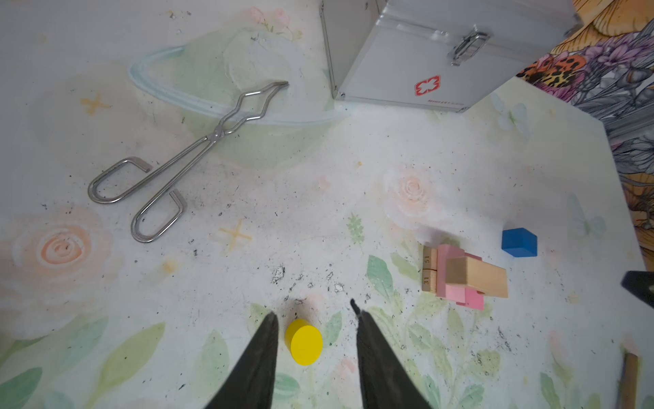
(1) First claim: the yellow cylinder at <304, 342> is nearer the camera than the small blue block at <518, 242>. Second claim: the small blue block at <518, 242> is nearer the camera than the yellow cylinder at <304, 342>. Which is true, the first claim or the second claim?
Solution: the first claim
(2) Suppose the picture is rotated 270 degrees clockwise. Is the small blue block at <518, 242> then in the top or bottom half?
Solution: top
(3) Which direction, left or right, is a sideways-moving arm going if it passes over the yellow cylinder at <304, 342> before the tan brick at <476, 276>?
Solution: right
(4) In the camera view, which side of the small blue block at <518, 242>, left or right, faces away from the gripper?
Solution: right
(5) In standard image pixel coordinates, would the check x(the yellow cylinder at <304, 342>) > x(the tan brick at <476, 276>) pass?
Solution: no
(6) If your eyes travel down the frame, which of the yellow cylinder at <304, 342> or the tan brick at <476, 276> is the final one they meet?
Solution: the yellow cylinder
